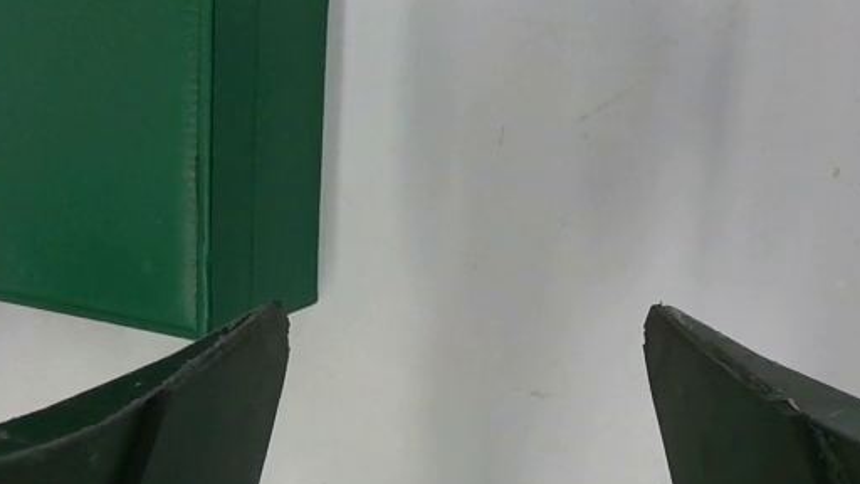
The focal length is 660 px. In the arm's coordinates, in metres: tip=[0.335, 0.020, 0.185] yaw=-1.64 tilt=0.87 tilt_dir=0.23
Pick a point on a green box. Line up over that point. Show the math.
Green box: pixel (125, 81)
Going straight down, the gripper lands at: (589, 251)
Offset right in the picture ~ -0.180 m
Offset up in the picture ~ 0.077 m
Picture right, in the arm's axes = (cos(yaw), sin(yaw)) = (cos(-1.64), sin(-1.64)) = (-0.069, -0.998)
Picture up, in the arm's axes = (-sin(yaw), cos(yaw)) = (0.998, -0.069)
Move = offset right * picture right + offset up * picture up = -0.180 * (-0.069, -0.998) + 0.077 * (0.998, -0.069) = (0.089, 0.174) m
Goal = tip + move = (0.335, 0.020) + (0.089, 0.174) = (0.424, 0.194) m
Distance to move = sqrt(0.089**2 + 0.174**2) = 0.195 m
Lined up already (within 0.02 m)? 0.195 >= 0.02, so no
